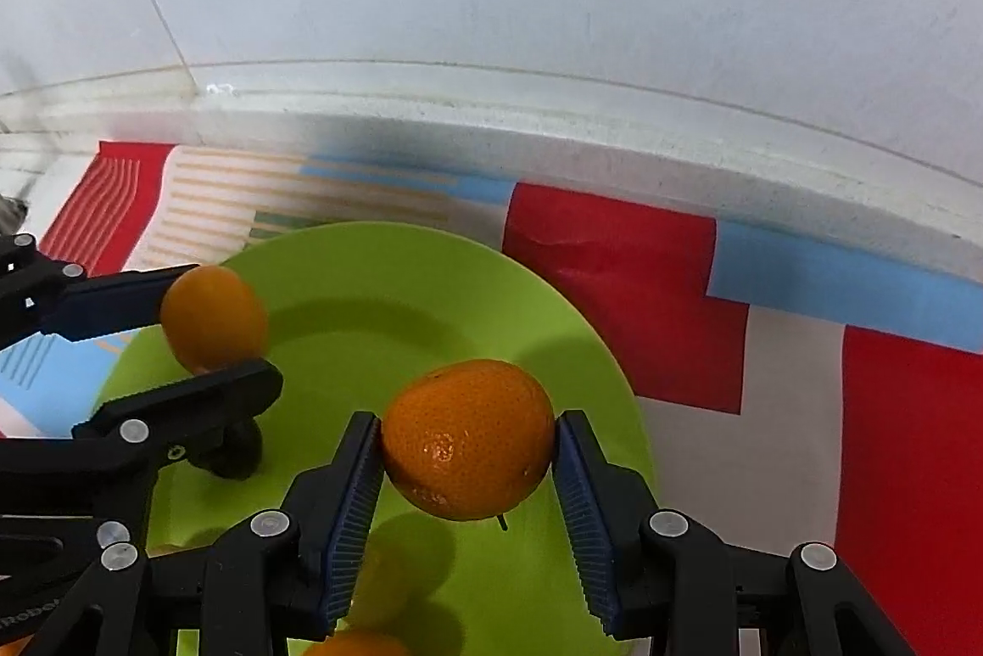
From this photo, how wide is the orange fruit located at (466, 441) (cm)? Reply in plain English.

Around 4 centimetres across.

Can you tell how far the orange fruit located at (466, 441) is from the camera (cm)? Reply in plain English.

Somewhere near 10 centimetres.

